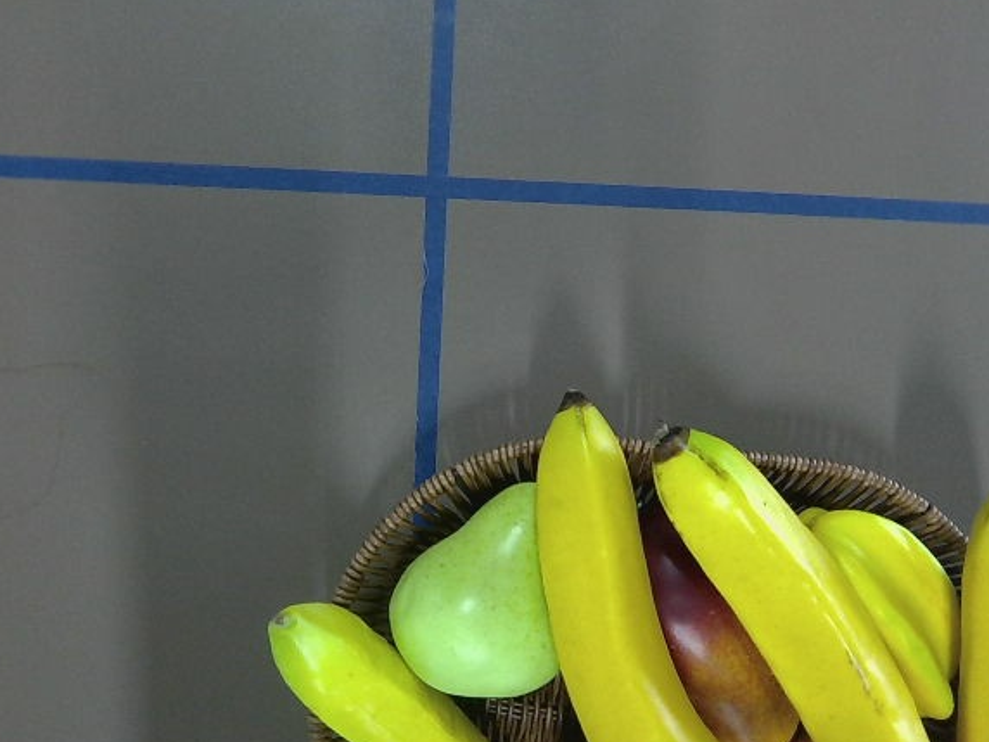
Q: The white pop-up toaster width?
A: can't see any white pop-up toaster
